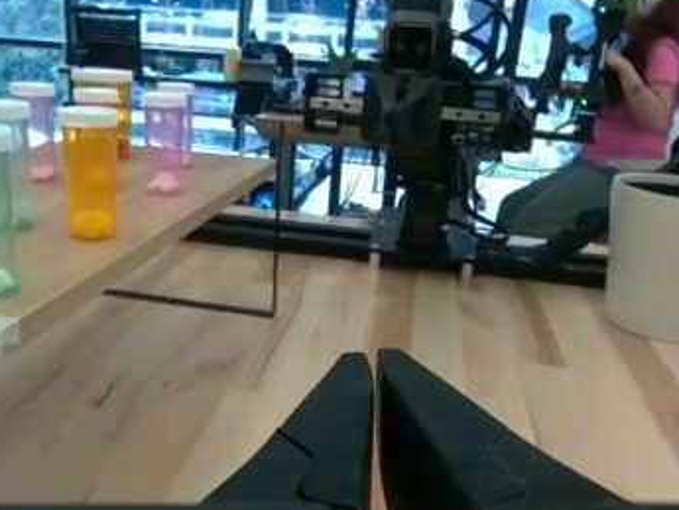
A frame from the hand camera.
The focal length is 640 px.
From the look of it, the spot at [522, 239] is 81.9 centimeters from the camera.
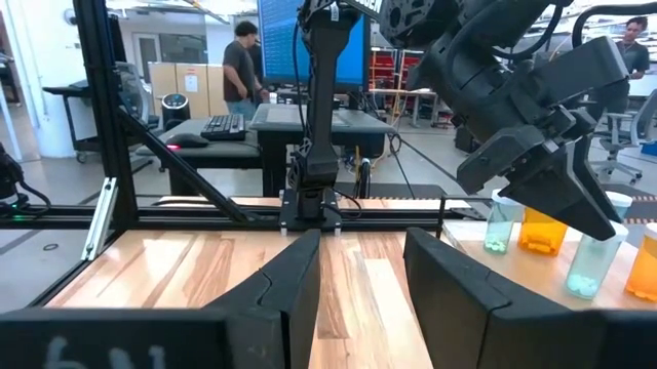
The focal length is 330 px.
From the look of it, the spot at [176, 74] is 466.7 centimeters from the camera.
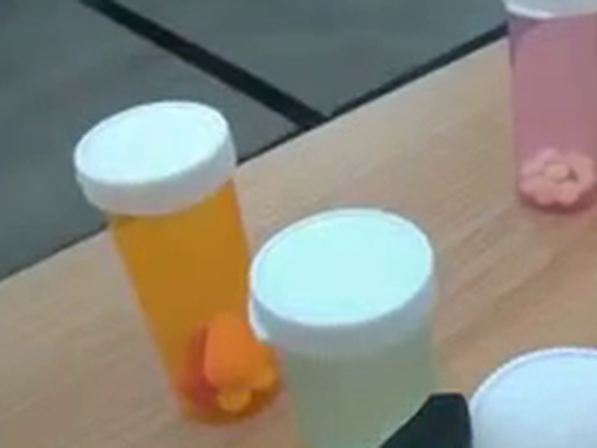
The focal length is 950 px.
From the look of it, the spot at [361, 45] is 247.4 centimeters from the camera.
